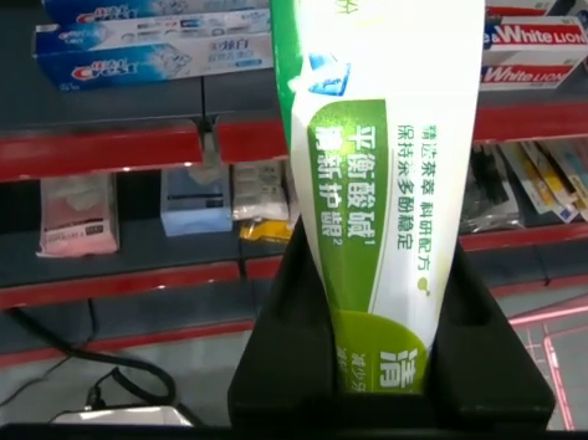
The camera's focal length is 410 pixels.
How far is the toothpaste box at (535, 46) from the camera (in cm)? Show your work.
Actual size ≈ 6.5 cm
Opposite edges: (535, 18), (535, 87)
Apparent size = 87 − 18 = 69 px
Distance = focal length × actual size / apparent size = 410 × 6.5 / 69 = 38.6 cm
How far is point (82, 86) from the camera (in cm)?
34.8
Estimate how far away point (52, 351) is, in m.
1.009
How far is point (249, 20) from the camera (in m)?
0.353
